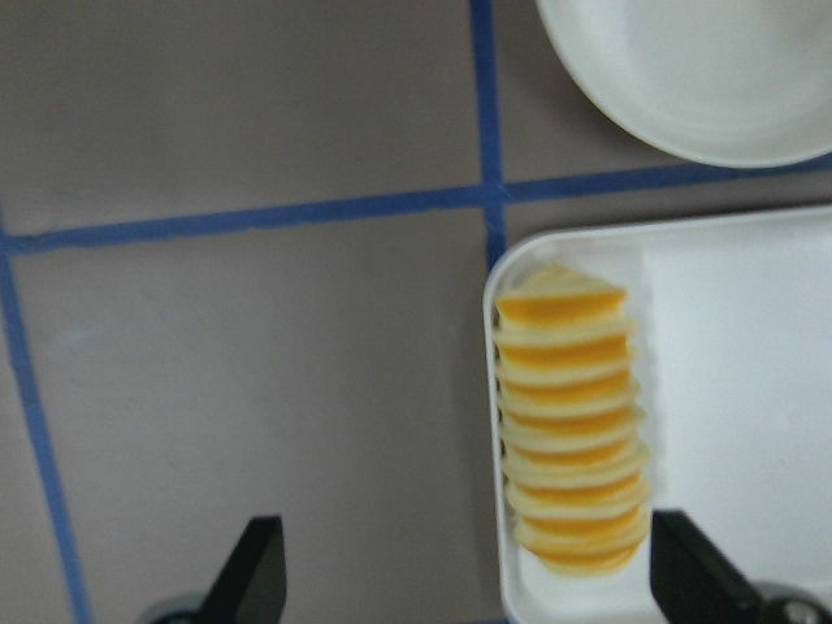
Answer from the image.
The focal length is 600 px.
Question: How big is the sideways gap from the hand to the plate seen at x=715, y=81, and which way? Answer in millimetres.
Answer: right by 123

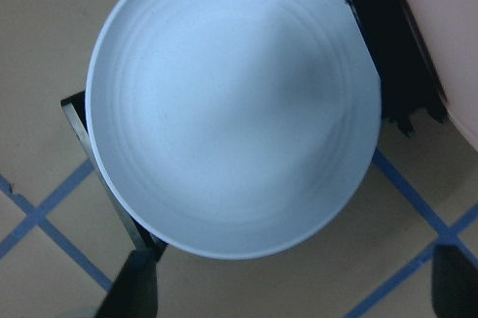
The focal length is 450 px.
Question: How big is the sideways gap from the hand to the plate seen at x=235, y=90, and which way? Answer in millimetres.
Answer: left by 28

